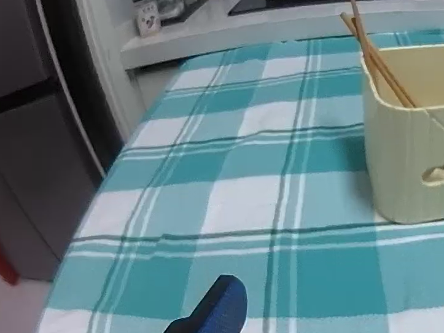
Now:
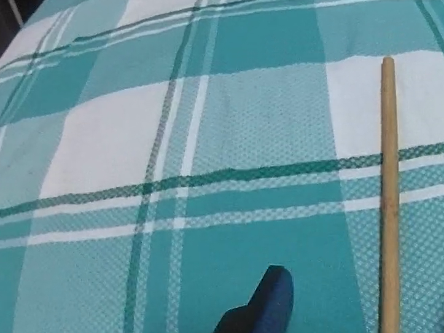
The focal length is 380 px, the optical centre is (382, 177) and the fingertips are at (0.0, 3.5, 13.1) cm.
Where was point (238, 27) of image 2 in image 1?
[315, 267]
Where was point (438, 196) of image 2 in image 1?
out of view
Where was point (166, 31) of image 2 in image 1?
[251, 255]
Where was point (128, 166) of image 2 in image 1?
out of view
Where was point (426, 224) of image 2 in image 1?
out of view
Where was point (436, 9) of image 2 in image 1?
out of view
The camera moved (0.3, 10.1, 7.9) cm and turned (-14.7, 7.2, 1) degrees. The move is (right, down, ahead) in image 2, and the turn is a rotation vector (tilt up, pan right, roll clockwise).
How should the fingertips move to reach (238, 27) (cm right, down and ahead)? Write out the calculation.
In image 1: (315, 267)
Lens distortion: too large to triangulate
Depth by eye: about 23.8 cm
Right of the camera: about -10.1 cm
Down from the camera: about -10.4 cm
Offset = (right, down, depth) - fingertips = (-10.1, -10.4, 23.8) - (0.0, 3.5, 13.1) = (-10.1, -13.9, 10.7) cm
Is that point where the fingertips would close? no
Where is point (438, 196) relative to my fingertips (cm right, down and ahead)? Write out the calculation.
In image 1: out of view, so can't triangulate
Depth by eye: about 16.7 cm
Right of the camera = (x - centre x) * depth / focal length = (438 - 382) * 16.7 / 380 = 2.5 cm
Down from the camera = (y - centre y) * depth / focal length = (196 - 177) * 16.7 / 380 = 0.8 cm
Offset = (right, down, depth) - fingertips = (2.5, 0.8, 16.7) - (0.0, 3.5, 13.1) = (2.5, -2.7, 3.6) cm
Is that point where the fingertips would close? no
